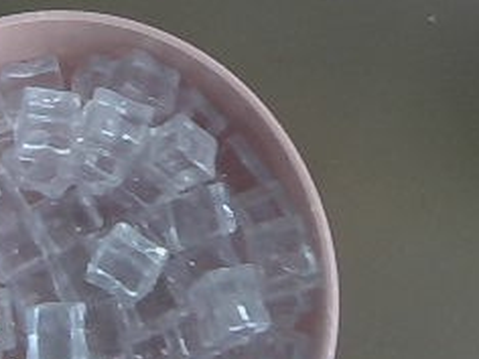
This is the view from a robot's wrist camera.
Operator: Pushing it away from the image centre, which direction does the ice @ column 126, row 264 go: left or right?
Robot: Left.
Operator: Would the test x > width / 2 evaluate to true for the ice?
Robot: No.
